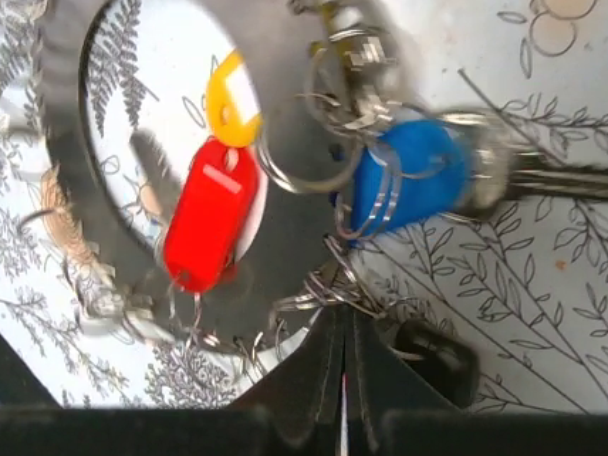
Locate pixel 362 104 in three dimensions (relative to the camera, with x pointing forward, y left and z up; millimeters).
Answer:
(125, -13, 28)

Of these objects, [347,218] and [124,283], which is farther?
[124,283]

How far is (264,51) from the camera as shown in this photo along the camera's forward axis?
136 millimetres

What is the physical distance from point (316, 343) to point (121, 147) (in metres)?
0.115

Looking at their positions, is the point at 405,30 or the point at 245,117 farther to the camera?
the point at 245,117

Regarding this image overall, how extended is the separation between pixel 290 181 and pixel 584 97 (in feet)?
0.223

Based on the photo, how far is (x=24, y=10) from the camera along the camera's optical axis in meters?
0.204

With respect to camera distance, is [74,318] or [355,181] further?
[74,318]

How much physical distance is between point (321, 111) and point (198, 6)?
0.051m

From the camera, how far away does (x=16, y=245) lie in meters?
0.261

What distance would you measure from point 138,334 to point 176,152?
8.3 cm

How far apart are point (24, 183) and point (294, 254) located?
14.5cm

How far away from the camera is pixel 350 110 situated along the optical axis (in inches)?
4.95

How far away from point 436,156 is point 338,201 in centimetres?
2.7

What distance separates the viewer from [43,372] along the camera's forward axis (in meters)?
0.287

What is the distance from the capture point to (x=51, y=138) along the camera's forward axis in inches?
8.51

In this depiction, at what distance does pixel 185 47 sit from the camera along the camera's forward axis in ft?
0.528

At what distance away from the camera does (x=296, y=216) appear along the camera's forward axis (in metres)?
0.147

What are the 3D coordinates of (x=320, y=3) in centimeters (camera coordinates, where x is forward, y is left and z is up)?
(13.1, -0.4, 5.2)

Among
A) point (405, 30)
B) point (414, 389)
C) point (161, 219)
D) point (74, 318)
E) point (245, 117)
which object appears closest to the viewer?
point (414, 389)

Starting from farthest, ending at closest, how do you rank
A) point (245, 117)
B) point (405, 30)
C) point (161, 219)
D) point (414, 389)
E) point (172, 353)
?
1. point (172, 353)
2. point (161, 219)
3. point (245, 117)
4. point (405, 30)
5. point (414, 389)

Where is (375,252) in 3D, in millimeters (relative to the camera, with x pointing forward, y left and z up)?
(139, -18, -6)

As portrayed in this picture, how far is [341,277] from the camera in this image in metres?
0.147
